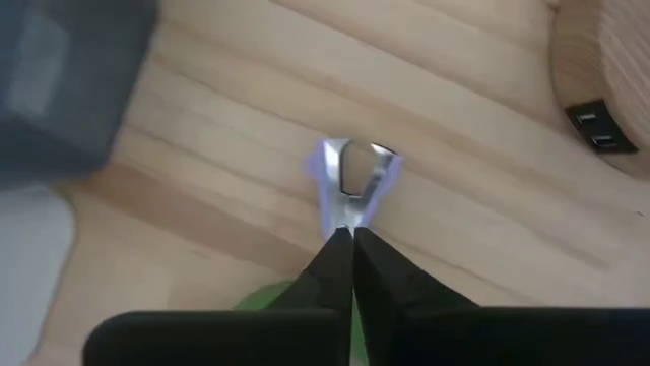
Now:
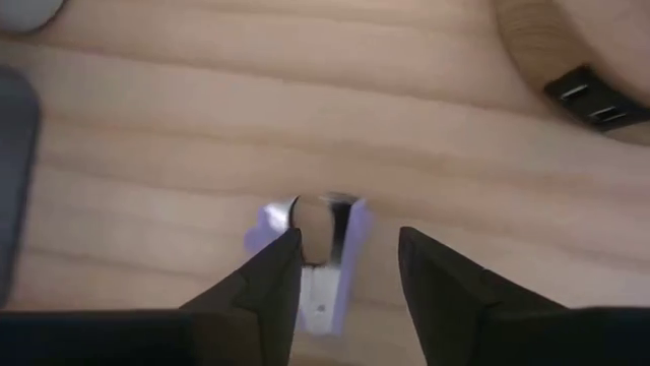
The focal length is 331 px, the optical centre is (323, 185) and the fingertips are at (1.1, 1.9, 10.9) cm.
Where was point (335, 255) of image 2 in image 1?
[368, 192]
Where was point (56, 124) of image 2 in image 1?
[171, 30]
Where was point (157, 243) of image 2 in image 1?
[231, 147]
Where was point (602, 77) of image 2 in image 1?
[610, 112]
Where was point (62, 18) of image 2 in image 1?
out of view
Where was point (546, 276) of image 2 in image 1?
[515, 248]
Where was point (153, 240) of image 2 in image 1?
[228, 144]
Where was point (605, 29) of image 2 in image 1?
[627, 75]
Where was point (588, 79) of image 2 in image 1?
[601, 111]
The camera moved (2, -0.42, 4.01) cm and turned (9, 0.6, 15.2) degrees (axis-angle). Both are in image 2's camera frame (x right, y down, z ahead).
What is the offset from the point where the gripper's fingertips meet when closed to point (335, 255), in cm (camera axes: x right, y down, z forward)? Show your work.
Same point in image 1: (368, 192)
Lens distortion: small
Corrected for the turn = (368, 192) rotated by (-9, -0.6, -15.2) degrees = (372, 232)
Shift in x = 372 − 335 = 37 px
Pixels from centre = 372 − 323 = 49 px
Depth = (focal length × move right − pixels from centre × move ahead) ÷ shift = (331 × 2 − 49 × 4.01) ÷ 37 = (662 − 196.49) ÷ 37 = 465.51 ÷ 37 = 12.6 cm
Right of the camera = (x − centre x) × depth ÷ focal length = (335 − 323) × 12.6 ÷ 331 = 0.5 cm
Down from the camera = (y − centre y) × depth ÷ focal length = (255 − 185) × 12.6 ÷ 331 = 2.7 cm
Offset = (right, down, depth) − fingertips = (0.5, 2.7, 12.6) − (1.1, 1.9, 10.9) = (-0.6, 0.8, 1.7) cm
Between the fingers? maybe
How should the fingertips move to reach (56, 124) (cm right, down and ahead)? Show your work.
Same point in image 1: (171, 30)
Lens distortion: small
Corrected for the turn = (171, 30) rotated by (-9, -0.6, -15.2) degrees = (147, 131)
Shift in x = 147 − 56 = 91 px
Pixels from centre = 147 − 323 = -176 px
Depth = (focal length × move right − pixels from centre × move ahead) ÷ shift = (331 × 2 − (-176) × 4.01) ÷ 91 = (662 − (-705.76)) ÷ 91 = 1367.76 ÷ 91 = 15.0 cm
Right of the camera ≈ -12.3 cm
Down from the camera ≈ -2.8 cm
Offset = (right, down, depth) − fingertips = (-12.3, -2.8, 15.0) − (1.1, 1.9, 10.9) = (-13.4, -4.7, 4.1) cm
Between the fingers? no
